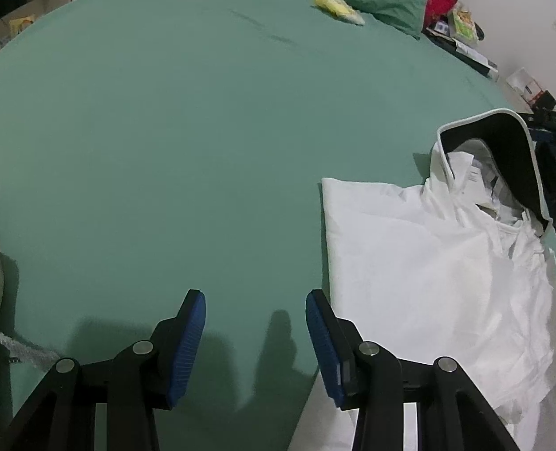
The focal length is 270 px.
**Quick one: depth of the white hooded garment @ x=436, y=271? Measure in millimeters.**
approx. 167 millimeters

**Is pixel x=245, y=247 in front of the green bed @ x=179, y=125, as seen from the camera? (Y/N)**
Y

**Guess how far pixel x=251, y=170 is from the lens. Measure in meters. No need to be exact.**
approx. 0.18 meters

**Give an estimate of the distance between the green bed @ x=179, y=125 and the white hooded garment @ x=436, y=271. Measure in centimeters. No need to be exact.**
approx. 22 centimeters

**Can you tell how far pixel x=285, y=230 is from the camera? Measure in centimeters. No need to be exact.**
approx. 17 centimeters

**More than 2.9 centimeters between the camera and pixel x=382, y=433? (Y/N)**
Y

